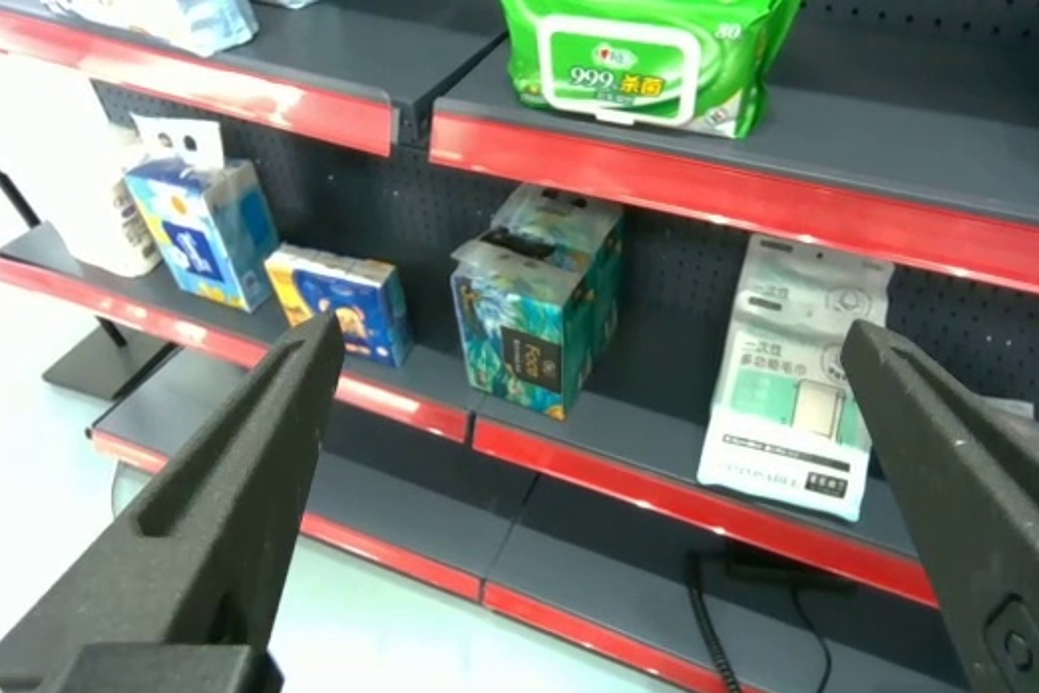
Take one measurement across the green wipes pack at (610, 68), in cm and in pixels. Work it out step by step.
True size ≈ 18.0 cm
Edges: (510, 68), (767, 68)
Size in pixels = 767 - 510 = 257 px
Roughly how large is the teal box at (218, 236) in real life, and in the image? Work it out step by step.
True size ≈ 19.3 cm
Edges: (184, 162), (253, 310)
Size in pixels = sqrt((253 - 184)^2 + (310 - 162)^2) = 163 px
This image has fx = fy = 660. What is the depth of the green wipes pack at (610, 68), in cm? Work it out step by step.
Depth = focal length * true size / size in pixels = 660 * 18.0 / 257 = 46.2 cm
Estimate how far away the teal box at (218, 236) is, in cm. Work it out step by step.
Depth = focal length * true size / size in pixels = 660 * 19.3 / 163 = 78.1 cm
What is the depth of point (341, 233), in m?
0.936
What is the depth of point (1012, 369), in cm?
75.9
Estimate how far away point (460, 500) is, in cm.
105.5
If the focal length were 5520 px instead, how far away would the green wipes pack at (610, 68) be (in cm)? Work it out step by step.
Depth = focal length * true size / size in pixels = 5520 * 18.0 / 257 = 386.6 cm
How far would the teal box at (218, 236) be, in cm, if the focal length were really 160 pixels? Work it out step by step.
Depth = focal length * true size / size in pixels = 160 * 19.3 / 163 = 18.9 cm
